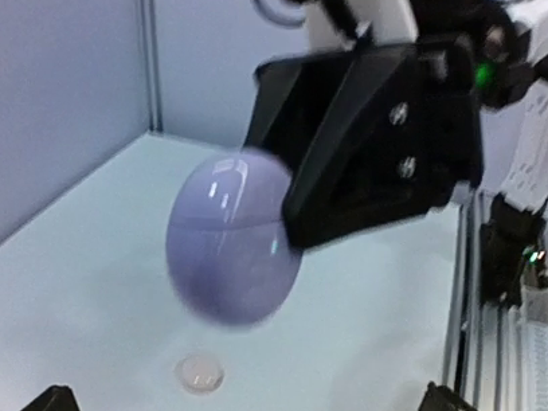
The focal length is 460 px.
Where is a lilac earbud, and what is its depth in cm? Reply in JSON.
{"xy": [233, 263], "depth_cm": 12.3}
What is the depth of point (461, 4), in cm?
21.7
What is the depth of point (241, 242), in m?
0.124
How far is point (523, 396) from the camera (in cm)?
46.0
